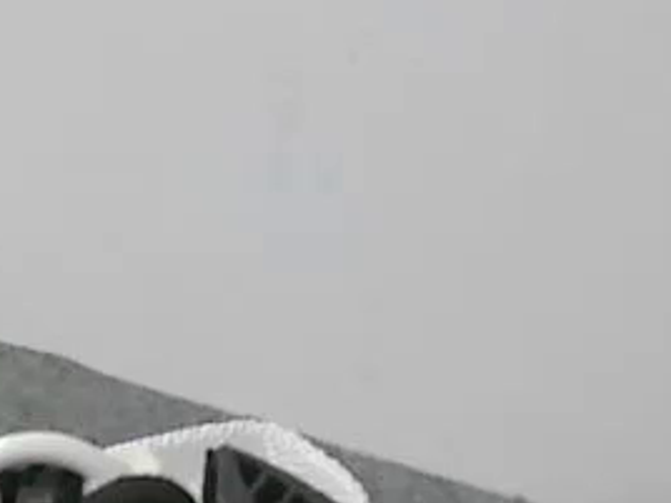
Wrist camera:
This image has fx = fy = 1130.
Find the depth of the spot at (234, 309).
around 56 centimetres

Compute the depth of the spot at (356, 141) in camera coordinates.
around 50 centimetres

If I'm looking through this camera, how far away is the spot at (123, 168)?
around 54 centimetres

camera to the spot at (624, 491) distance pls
around 54 centimetres

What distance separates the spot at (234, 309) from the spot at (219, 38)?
around 14 centimetres

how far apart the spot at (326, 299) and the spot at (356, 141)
around 8 centimetres

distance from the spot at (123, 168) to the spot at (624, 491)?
around 28 centimetres

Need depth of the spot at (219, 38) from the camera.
around 49 centimetres

